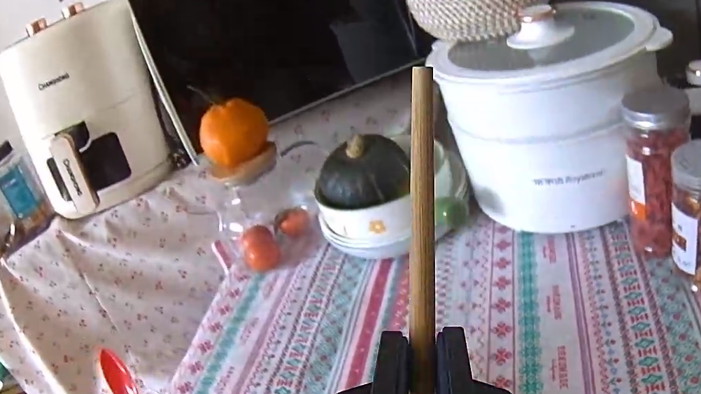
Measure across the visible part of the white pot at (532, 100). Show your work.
True size ≈ 22.0 cm
Edge pixels: (534, 8), (611, 220)
Size in the image = sqrt((611 - 534)^2 + (220 - 8)^2) = 226 px
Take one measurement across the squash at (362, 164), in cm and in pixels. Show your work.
True size ≈ 8.1 cm
Edge pixels: (362, 134), (362, 208)
Size in the image = 208 - 134 = 74 px
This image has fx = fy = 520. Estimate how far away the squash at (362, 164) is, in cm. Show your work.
Depth = focal length * true size / size in the image = 520 * 8.1 / 74 = 56.9 cm
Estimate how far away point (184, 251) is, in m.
0.75
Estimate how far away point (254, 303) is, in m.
0.56
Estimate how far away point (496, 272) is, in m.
0.50
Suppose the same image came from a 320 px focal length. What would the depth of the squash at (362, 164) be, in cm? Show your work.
Depth = focal length * true size / size in the image = 320 * 8.1 / 74 = 35.0 cm
